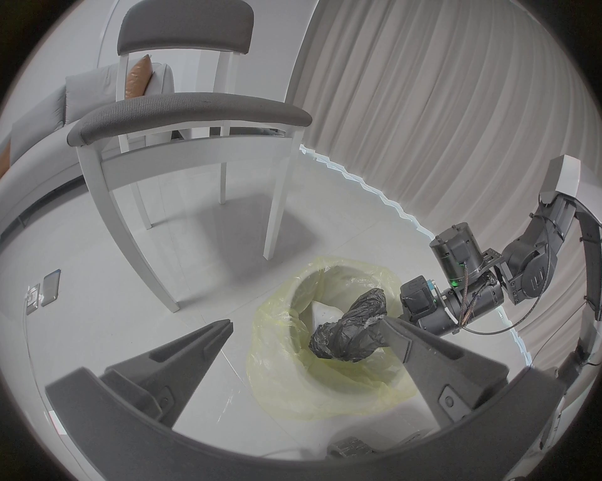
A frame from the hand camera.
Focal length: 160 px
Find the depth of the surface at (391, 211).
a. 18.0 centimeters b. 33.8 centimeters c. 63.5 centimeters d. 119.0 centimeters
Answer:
d. 119.0 centimeters
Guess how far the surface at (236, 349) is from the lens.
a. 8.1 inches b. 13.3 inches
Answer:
b. 13.3 inches
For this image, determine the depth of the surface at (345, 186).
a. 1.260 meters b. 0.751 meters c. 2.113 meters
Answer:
a. 1.260 meters
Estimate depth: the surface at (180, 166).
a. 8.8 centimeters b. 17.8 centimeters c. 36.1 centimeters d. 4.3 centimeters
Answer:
b. 17.8 centimeters
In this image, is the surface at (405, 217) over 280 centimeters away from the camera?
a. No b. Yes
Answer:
a. No
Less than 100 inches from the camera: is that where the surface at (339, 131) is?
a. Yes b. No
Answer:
a. Yes
